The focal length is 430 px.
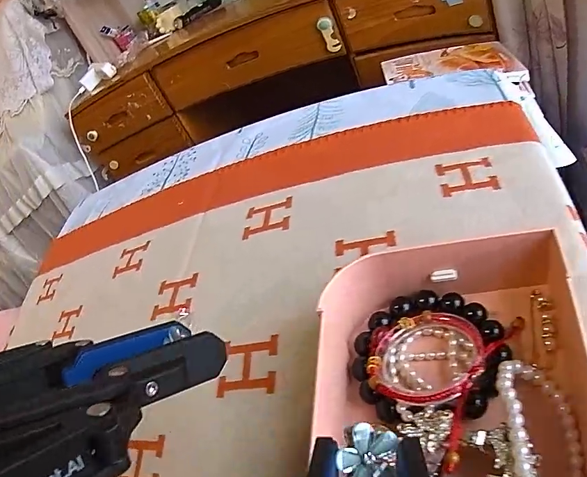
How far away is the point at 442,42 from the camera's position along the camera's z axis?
0.87 m

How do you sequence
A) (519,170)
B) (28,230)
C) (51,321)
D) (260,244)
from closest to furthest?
(519,170) → (260,244) → (51,321) → (28,230)

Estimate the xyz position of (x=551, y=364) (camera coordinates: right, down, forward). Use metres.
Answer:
(0.136, 0.062, 0.188)

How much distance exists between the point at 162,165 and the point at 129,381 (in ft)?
1.72

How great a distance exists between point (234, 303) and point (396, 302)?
0.440ft

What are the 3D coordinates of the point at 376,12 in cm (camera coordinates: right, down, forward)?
(15.8, -52.1, 85.2)

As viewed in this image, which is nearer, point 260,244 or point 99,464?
point 99,464

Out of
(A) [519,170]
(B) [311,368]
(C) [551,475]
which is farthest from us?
(A) [519,170]

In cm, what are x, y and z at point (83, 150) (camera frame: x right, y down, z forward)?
(-67.6, -31.3, 124.1)

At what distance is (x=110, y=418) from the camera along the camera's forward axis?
96mm

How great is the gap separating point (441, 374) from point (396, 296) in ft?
0.19

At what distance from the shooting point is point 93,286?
0.46 m

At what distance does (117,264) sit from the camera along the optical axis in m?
0.46

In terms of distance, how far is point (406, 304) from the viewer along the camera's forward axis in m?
0.24

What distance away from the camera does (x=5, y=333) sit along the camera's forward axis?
82.7 cm

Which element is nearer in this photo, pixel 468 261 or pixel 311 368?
pixel 468 261

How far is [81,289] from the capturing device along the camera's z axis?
466mm

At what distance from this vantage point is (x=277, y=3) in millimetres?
895

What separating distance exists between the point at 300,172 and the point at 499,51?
1.821ft

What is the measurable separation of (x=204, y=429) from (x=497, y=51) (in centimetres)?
79.8

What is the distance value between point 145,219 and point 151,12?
1226 millimetres

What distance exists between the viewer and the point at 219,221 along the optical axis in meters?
0.42

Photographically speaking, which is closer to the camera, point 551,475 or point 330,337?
point 551,475
